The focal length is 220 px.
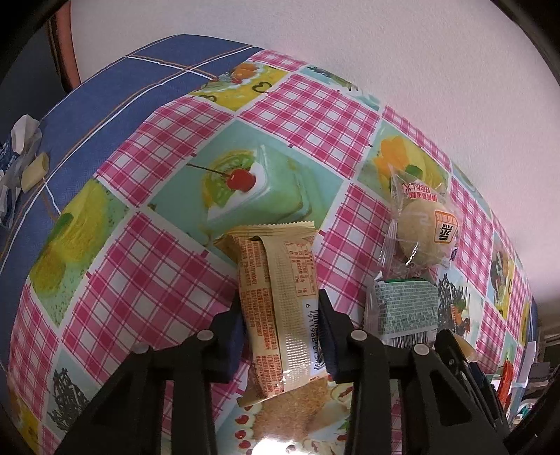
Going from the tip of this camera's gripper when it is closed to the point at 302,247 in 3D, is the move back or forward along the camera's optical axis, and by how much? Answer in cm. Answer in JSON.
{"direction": "back", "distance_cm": 1.9}

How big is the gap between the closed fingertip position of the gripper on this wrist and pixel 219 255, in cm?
4.6

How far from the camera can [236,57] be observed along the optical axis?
23.0cm

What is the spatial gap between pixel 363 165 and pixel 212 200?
14.4 centimetres

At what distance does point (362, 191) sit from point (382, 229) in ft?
0.125

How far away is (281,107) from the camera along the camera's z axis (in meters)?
0.198

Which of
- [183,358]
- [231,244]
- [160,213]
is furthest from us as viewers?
[160,213]

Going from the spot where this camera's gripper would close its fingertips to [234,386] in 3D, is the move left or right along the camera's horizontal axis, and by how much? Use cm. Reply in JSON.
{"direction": "left", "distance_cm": 2.7}

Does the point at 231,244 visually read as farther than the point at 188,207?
No

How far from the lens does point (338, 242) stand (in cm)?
15.8

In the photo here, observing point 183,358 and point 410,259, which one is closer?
point 183,358

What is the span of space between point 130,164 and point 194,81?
0.142 m

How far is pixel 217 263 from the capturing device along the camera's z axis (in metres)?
0.133

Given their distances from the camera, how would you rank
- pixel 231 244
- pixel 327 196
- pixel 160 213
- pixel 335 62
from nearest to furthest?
pixel 231 244 → pixel 160 213 → pixel 327 196 → pixel 335 62

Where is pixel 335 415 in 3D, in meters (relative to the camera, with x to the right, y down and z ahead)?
(0.040, 0.125, 0.112)

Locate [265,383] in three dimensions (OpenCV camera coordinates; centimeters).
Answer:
(-0.6, 6.6, 8.3)

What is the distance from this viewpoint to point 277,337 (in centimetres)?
9.0

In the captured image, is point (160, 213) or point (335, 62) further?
point (335, 62)

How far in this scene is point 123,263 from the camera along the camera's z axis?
0.117 meters

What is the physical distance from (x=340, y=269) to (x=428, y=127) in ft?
0.859

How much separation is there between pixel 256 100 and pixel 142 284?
0.206 metres

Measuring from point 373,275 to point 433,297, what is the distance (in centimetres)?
5.4

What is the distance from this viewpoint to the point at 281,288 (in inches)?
3.83

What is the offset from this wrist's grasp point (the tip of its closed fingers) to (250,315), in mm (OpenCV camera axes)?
(-13, -1, -37)

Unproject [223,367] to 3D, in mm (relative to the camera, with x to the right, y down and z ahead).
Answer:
(-20, 45, 65)

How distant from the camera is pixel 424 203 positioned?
0.131 meters

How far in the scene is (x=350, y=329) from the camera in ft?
0.271
